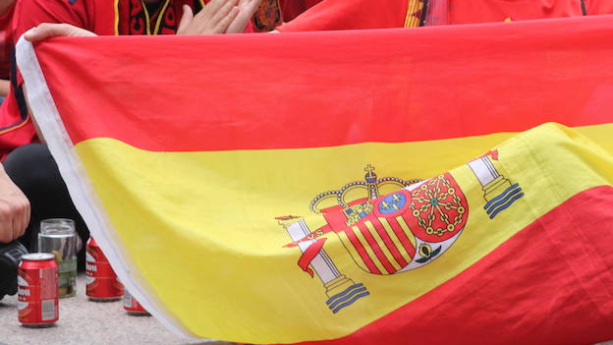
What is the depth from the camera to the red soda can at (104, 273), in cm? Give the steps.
Edges: (93, 238), (93, 302)
Real span across the line of sight: about 19.2 cm
Apparent span = 302 - 238 = 64 px
Focal length: about 1780 px
Distance from the camera = focal length * real span / apparent span = 1780 * 19.2 / 64 = 534.0 cm
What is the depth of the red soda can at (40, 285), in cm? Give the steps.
Edges: (37, 252), (37, 327)
Real span across the line of sight: about 20.7 cm
Apparent span = 327 - 252 = 75 px
Distance from the camera = focal length * real span / apparent span = 1780 * 20.7 / 75 = 491.3 cm
